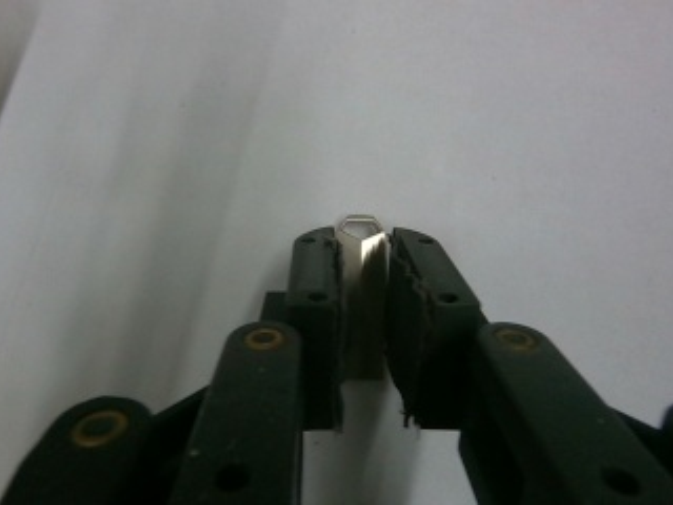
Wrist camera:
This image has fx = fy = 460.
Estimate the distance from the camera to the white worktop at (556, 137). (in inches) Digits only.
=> 4.7
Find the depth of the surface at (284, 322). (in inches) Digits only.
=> 3.0
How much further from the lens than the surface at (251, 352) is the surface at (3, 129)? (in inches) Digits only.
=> 1.9
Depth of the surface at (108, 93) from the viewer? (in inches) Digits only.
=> 4.7
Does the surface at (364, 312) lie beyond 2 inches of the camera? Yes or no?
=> Yes
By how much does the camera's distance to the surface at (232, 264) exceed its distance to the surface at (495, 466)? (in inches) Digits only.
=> 1.8
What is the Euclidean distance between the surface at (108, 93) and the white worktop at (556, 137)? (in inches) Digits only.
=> 4.7
